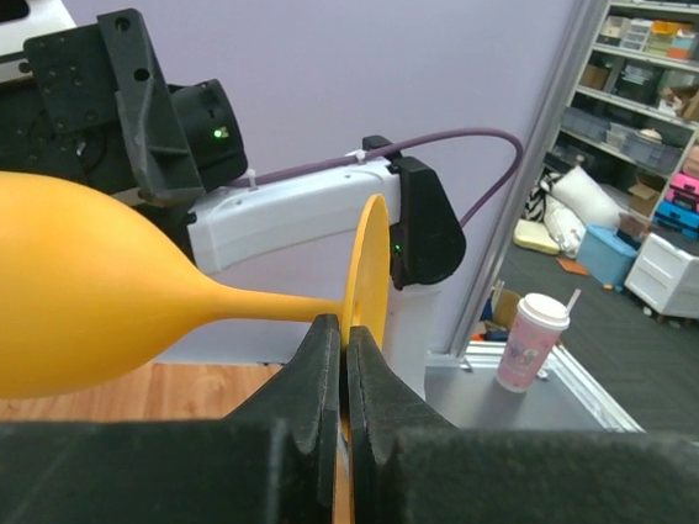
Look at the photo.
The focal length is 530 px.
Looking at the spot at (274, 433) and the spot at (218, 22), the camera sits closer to the spot at (274, 433).
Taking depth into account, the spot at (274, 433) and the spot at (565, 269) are 431.7 cm apart.
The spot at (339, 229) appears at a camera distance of 45.9 cm.
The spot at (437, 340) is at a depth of 102.0 cm.
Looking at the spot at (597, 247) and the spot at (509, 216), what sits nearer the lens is the spot at (509, 216).
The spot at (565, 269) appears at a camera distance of 403.3 cm.
